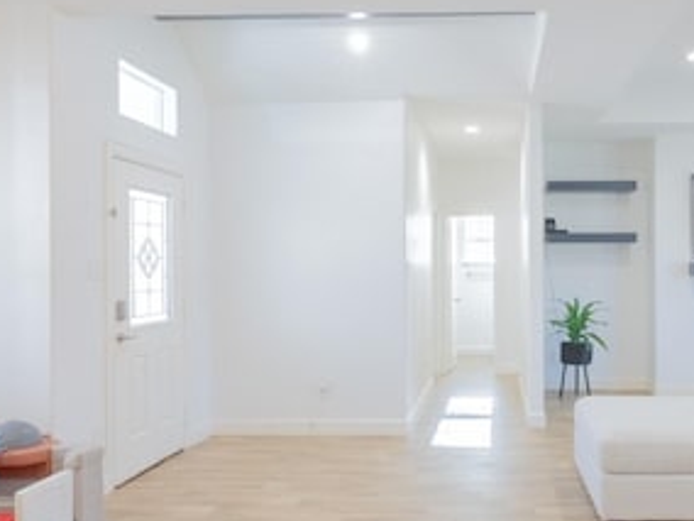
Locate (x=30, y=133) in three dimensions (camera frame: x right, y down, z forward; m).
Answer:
(-1.52, -0.63, 4.13)

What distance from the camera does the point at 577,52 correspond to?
467 cm

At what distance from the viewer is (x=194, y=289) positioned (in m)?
5.91

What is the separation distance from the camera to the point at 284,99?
6069 mm

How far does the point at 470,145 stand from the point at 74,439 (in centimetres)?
570

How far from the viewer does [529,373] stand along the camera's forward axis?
6.20 m

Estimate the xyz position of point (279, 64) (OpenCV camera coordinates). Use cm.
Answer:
(-44, -141, 570)

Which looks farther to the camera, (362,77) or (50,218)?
(362,77)

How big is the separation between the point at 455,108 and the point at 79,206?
10.8ft

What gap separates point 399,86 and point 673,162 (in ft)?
10.9

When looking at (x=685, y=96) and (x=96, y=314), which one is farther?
(x=685, y=96)

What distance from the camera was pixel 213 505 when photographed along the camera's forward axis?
4.35 m

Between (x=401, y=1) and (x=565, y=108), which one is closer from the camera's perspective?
(x=401, y=1)

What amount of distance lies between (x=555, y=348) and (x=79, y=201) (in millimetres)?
5365

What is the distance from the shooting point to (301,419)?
19.9ft

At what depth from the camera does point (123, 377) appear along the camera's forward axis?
4.95 m

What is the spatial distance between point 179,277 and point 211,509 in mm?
1896

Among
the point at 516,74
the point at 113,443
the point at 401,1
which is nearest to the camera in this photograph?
the point at 401,1

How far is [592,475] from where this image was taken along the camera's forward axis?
12.8 ft

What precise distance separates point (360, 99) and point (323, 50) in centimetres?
62

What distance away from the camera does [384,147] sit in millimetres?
5982

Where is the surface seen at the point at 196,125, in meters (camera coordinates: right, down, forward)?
(-1.08, -1.00, 6.02)

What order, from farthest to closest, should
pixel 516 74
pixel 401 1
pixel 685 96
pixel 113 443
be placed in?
pixel 685 96 → pixel 516 74 → pixel 113 443 → pixel 401 1
